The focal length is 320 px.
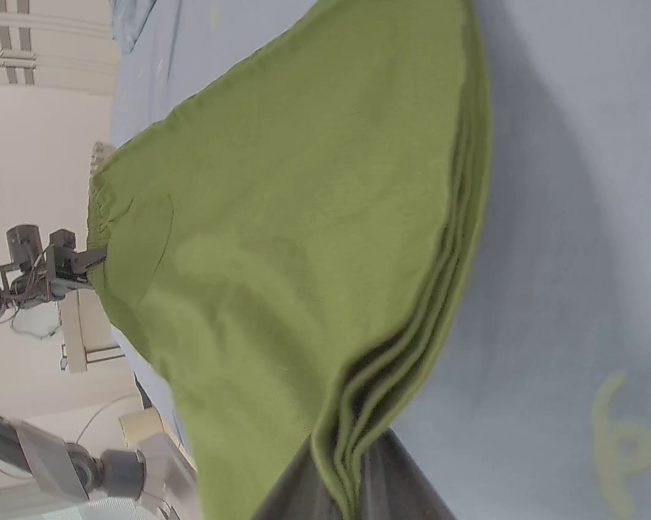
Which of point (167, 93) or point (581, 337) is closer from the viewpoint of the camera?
point (581, 337)

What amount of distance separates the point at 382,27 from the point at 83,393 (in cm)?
381.6

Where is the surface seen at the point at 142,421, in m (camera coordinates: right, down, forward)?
(-1.833, 1.584, 2.667)

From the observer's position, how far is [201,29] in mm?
311

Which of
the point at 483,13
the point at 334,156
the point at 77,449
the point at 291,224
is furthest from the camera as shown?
the point at 77,449

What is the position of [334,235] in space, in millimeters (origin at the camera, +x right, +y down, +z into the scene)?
(4, -11, 145)

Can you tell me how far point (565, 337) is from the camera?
0.084 metres

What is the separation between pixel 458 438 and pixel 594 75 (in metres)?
0.143

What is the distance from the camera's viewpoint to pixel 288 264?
0.555 feet

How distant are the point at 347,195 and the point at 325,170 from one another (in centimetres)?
2.0

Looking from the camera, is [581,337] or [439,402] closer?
[581,337]

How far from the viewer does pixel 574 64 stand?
75mm

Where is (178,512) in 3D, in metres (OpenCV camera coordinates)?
(-0.226, 0.378, 0.368)

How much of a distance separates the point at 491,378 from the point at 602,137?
91mm

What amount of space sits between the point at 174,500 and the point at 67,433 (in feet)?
11.322

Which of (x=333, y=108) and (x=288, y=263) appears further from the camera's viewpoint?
(x=288, y=263)

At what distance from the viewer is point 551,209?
8.7 cm

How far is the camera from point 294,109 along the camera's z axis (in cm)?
16.3

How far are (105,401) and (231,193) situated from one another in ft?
12.244

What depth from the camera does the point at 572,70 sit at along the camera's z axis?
7.6cm

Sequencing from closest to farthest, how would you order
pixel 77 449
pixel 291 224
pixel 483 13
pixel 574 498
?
pixel 574 498 < pixel 483 13 < pixel 291 224 < pixel 77 449

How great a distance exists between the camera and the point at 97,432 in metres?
2.644

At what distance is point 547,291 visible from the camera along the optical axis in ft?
0.291
